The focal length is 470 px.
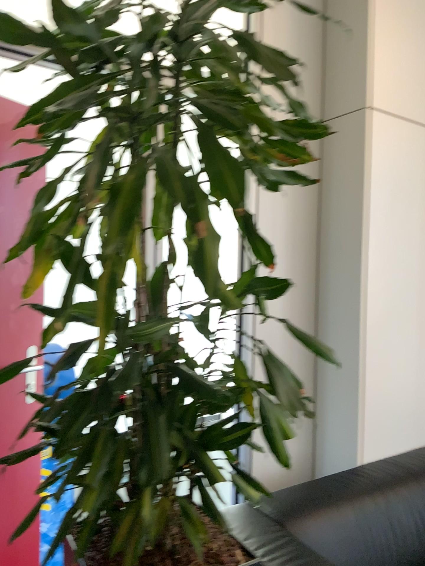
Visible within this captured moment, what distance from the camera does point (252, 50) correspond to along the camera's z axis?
2.73ft

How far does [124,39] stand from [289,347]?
146 centimetres

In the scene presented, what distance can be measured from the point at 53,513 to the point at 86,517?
1181 mm

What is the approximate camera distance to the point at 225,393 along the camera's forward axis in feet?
3.93

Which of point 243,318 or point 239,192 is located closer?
point 239,192

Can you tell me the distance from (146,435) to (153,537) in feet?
0.71

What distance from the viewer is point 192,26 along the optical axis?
1043 millimetres

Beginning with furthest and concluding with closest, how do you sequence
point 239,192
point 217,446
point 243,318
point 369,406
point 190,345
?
point 369,406 > point 243,318 > point 190,345 > point 217,446 > point 239,192

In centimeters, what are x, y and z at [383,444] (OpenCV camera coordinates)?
(76, 73, 210)

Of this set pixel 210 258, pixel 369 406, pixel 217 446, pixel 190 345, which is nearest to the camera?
pixel 210 258

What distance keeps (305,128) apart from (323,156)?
1105mm

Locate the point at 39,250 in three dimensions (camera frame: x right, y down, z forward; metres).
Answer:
(-0.43, -0.08, 1.16)

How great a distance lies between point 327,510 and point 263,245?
965mm

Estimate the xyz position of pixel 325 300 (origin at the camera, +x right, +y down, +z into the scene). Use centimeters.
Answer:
(51, 9, 214)

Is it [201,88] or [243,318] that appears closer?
[201,88]

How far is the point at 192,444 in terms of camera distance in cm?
108

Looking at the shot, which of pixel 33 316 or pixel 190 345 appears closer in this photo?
pixel 190 345

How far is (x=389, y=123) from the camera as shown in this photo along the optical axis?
81.3 inches

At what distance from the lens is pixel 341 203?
2.07 meters

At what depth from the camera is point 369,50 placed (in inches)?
78.1

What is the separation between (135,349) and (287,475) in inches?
49.3

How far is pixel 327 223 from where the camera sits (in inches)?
83.5

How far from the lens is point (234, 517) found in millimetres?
1483
